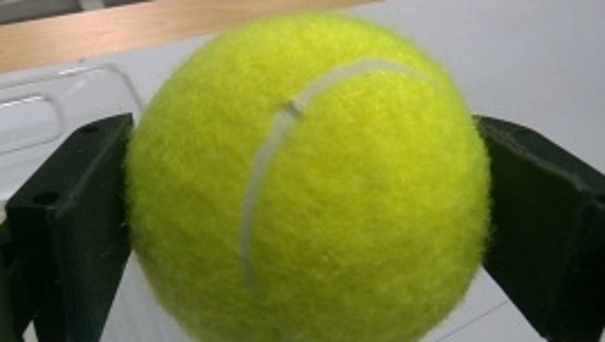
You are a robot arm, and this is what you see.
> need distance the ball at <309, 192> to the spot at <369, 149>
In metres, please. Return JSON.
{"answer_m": 0.012}
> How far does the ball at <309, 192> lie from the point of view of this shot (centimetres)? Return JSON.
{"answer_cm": 7.6}
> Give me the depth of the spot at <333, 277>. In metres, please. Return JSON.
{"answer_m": 0.077}
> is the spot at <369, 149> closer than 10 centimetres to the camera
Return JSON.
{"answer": true}
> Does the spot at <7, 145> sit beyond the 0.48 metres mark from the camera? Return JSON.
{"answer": false}
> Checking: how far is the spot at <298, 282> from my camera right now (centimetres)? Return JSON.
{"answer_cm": 7.7}
